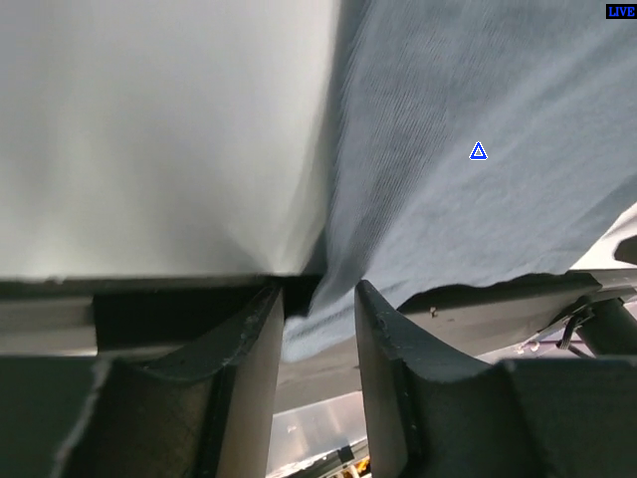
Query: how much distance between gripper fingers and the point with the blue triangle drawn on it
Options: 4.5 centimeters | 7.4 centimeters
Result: 7.4 centimeters
